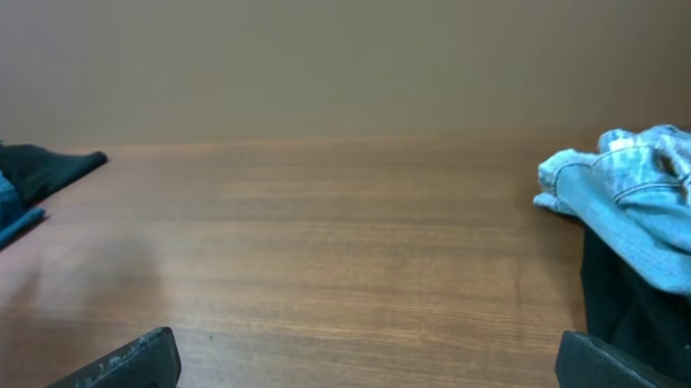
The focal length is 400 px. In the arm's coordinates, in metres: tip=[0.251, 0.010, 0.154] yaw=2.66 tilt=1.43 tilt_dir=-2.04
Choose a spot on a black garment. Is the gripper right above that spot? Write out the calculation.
Black garment: pixel (630, 315)
Where the gripper would land: below the image
Gap right in the image: about 0.166 m
Gap up in the image: about 0.132 m
Image right, in the arm's axes = (cos(yaw), sin(yaw)) = (cos(2.66), sin(2.66)) = (-0.886, 0.463)
Image up, in the arm's axes = (-sin(yaw), cos(yaw)) = (-0.463, -0.886)
Move = gap right * image right + gap up * image up = 0.166 * (-0.886, 0.463) + 0.132 * (-0.463, -0.886) = (-0.208, -0.040) m
Target = tip + move = (0.251, 0.010) + (-0.208, -0.040) = (0.043, -0.030) m
Distance to move = sqrt((-0.208)^2 + (-0.040)^2) = 0.212 m
Lined up (within 0.02 m)? 0.212 >= 0.02, so no
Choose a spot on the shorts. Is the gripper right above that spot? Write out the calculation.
Shorts: pixel (685, 212)
Where the gripper would land: below the image
Gap right in the image: about 0.201 m
Gap up in the image: about 0.160 m
Image right, in the arm's axes = (cos(yaw), sin(yaw)) = (cos(2.66), sin(2.66)) = (-0.886, 0.463)
Image up, in the arm's axes = (-sin(yaw), cos(yaw)) = (-0.463, -0.886)
Move = gap right * image right + gap up * image up = 0.201 * (-0.886, 0.463) + 0.160 * (-0.463, -0.886) = (-0.252, -0.049) m
Target = tip + move = (0.251, 0.010) + (-0.252, -0.049) = (-0.001, -0.039) m
Distance to move = sqrt((-0.252)^2 + (-0.049)^2) = 0.257 m
Lined up (within 0.02 m)? 0.257 >= 0.02, so no
